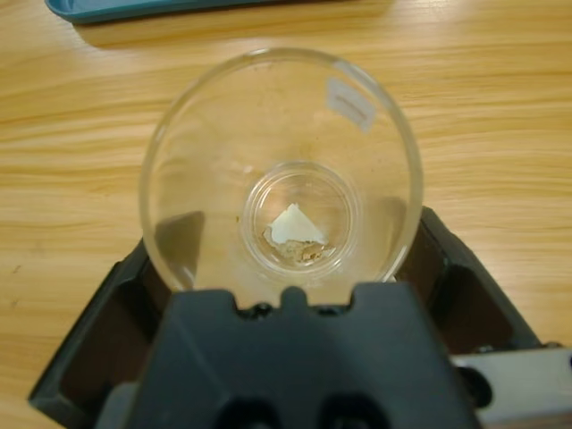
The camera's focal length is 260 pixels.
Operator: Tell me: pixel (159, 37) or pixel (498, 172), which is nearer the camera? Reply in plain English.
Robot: Of pixel (159, 37) and pixel (498, 172), the camera is closer to pixel (498, 172).
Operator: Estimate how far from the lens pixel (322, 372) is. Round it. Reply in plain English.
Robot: Pixel (322, 372) sits 0.04m from the camera.
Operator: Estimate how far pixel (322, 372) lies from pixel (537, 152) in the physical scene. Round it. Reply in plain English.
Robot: As the crow flies, pixel (537, 152) to pixel (322, 372) is 0.16m.
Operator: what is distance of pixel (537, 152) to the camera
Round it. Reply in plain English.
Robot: Relative to the camera, pixel (537, 152) sits at a depth of 0.13m.
